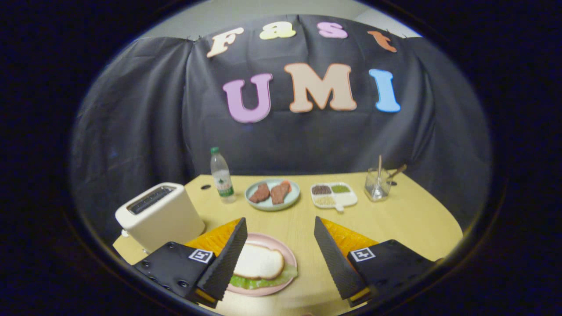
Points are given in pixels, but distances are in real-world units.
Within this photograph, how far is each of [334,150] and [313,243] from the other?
0.590 metres

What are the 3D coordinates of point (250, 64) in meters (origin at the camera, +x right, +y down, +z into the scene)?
(-0.203, -0.672, 0.636)

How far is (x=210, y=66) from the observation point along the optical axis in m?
0.652

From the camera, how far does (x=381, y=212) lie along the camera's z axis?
38.4 cm

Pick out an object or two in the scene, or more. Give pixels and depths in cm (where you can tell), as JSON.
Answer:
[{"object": "pale blue plate", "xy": [293, 200], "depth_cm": 47.5}, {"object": "glass", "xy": [378, 184]}, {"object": "white divided tray", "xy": [349, 200], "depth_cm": 45.9}, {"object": "pink plate", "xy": [288, 253], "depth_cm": 26.0}, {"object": "cream toaster", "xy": [160, 215]}, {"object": "water bottle", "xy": [221, 175]}]

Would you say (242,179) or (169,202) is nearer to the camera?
(169,202)

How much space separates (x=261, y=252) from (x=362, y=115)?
2.672 ft

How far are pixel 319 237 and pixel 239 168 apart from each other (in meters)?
0.807

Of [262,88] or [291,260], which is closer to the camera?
[291,260]

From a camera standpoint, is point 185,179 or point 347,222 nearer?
point 347,222

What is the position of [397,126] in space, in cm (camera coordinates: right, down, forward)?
(66.0, -24.9, 62.7)

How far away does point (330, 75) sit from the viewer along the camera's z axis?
604 millimetres

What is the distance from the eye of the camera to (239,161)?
85.0cm

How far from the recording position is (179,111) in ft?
2.260

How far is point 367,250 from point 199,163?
3.269 feet

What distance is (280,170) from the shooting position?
2.768 ft

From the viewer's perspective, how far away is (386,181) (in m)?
0.414

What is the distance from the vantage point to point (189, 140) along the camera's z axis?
791 mm
